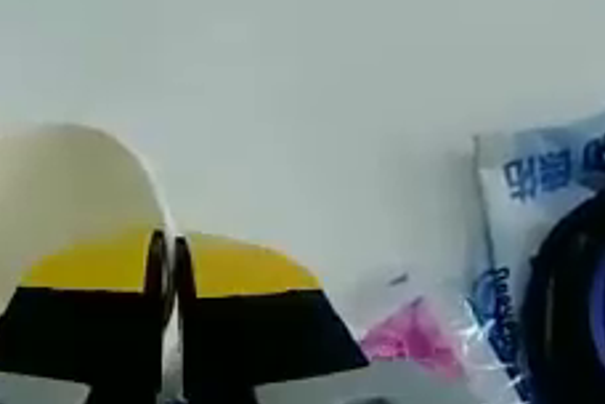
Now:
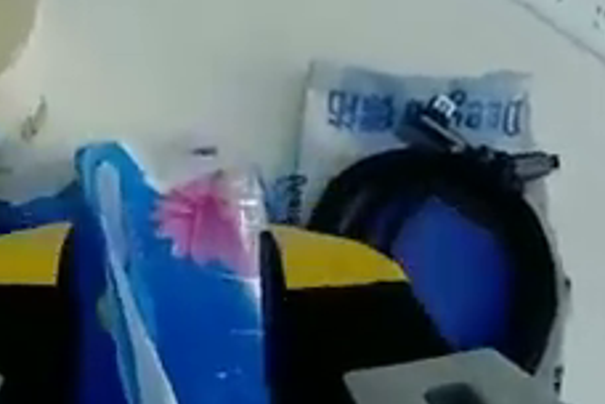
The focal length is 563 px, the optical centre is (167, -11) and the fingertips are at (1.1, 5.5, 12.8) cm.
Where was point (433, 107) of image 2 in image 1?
out of view
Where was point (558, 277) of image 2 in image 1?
out of view
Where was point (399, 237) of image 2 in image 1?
out of view
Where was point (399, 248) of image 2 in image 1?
out of view
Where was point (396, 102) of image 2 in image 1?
[573, 150]
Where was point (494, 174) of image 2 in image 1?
out of view
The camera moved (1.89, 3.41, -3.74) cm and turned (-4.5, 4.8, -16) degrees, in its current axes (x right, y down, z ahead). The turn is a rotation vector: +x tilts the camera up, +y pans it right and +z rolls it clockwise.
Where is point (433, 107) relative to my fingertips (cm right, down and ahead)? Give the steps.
Same point in image 1: out of view, so can't triangulate
Depth: about 20.1 cm
Right of the camera: about 10.5 cm
Down from the camera: about 4.7 cm
From the fingertips = (right, down, depth) - fingertips = (10.5, 4.7, 20.1) - (1.1, 5.5, 12.8) = (9.4, -0.8, 7.3) cm
Between the fingers? no
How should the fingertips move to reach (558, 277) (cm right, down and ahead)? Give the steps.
Same point in image 1: out of view, so can't triangulate
Depth: about 15.1 cm
Right of the camera: about 14.6 cm
Down from the camera: about 10.7 cm
From the fingertips = (right, down, depth) - fingertips = (14.6, 10.7, 15.1) - (1.1, 5.5, 12.8) = (13.5, 5.2, 2.3) cm
Between the fingers? no
